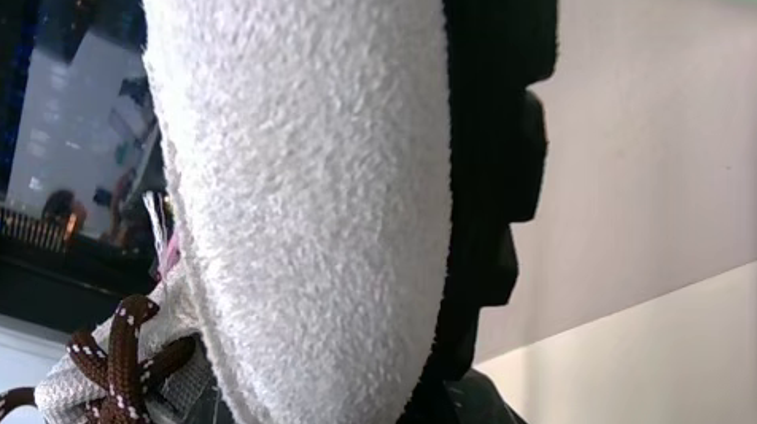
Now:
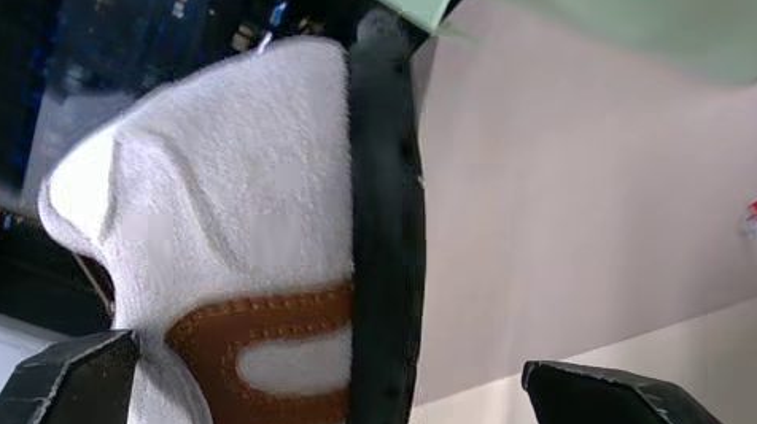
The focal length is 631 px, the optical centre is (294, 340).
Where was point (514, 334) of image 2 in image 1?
[562, 293]
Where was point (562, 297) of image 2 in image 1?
[616, 250]
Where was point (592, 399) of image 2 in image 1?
on the gripper
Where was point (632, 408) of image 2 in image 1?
on the gripper
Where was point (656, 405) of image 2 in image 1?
on the gripper
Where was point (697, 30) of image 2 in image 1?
out of view
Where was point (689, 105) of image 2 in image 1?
out of view
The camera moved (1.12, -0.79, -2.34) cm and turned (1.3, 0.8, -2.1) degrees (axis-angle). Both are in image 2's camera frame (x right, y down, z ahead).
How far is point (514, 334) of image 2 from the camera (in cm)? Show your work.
In image 1: (562, 293)
Lens distortion: small
With the camera's turn undone = (562, 293) rotated by (-1.3, -0.8, 2.1) degrees = (553, 317)
Parallax in x = 553 − 514 = 39 px
Pixels from centre = 553 − 294 = 259 px
Depth = (focal length × move right − pixels from centre × move ahead) ÷ parallax = (631 × 1.12 − 259 × (-2.34)) ÷ 39 = (706.72 − (-606.06)) ÷ 39 = 1312.78 ÷ 39 = 33.7 cm
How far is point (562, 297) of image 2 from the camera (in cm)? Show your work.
In image 1: (616, 250)
Lens distortion: small
With the camera's turn undone = (616, 250) rotated by (-1.3, -0.8, 2.1) degrees = (607, 277)
Parallax in x = 607 − 562 = 45 px
Pixels from centre = 607 − 294 = 313 px
Depth = (focal length × move right − pixels from centre × move ahead) ÷ parallax = (631 × 1.12 − 313 × (-2.34)) ÷ 45 = (706.72 − (-732.42)) ÷ 45 = 1439.14 ÷ 45 = 32.0 cm
